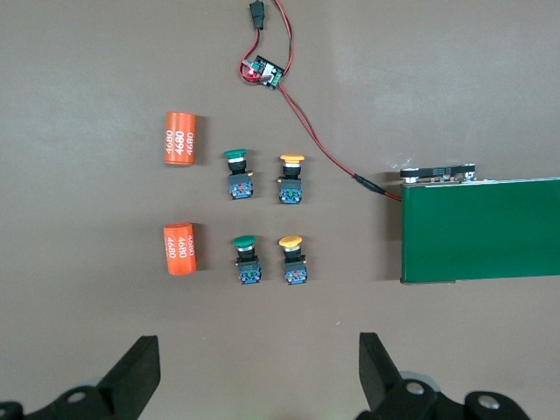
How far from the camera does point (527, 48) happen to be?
523mm

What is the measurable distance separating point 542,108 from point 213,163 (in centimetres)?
53.8

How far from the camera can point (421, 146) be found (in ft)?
1.818

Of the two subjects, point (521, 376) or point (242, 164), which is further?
point (521, 376)

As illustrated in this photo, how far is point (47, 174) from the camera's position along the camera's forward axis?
577 mm

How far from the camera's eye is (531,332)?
0.609 metres

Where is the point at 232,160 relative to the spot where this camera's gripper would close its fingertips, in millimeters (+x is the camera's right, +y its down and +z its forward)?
(-69, -146, 373)

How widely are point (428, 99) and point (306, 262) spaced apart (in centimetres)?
33.6

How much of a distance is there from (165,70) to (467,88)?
0.484m

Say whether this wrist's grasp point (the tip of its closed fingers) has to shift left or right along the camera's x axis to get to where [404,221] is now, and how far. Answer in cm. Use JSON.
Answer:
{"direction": "right", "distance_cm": 19.5}

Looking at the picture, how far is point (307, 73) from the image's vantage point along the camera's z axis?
53.8 centimetres

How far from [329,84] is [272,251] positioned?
29.3cm

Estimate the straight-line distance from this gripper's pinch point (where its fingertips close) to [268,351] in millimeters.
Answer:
504

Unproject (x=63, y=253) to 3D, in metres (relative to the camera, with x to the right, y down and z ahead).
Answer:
(-0.393, 0.071, 0.603)

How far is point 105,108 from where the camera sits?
55.5 cm

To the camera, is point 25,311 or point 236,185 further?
point 25,311

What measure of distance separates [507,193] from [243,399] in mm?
581

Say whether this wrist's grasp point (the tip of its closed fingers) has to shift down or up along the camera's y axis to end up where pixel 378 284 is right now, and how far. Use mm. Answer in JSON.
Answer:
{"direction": "down", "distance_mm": 64}

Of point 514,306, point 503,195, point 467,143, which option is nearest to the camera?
point 503,195

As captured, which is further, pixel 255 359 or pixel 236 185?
pixel 255 359

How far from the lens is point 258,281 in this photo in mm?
578

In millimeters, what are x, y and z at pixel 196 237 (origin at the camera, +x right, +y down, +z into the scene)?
(-151, 42, 594)

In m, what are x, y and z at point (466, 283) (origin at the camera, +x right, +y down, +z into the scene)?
(0.325, 0.122, 0.595)

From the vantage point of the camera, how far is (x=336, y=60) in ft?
1.747

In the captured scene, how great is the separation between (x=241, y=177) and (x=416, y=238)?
0.941 ft

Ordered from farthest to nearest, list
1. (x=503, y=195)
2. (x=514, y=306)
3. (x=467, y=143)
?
(x=514, y=306), (x=467, y=143), (x=503, y=195)

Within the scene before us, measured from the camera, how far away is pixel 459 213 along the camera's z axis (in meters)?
0.503
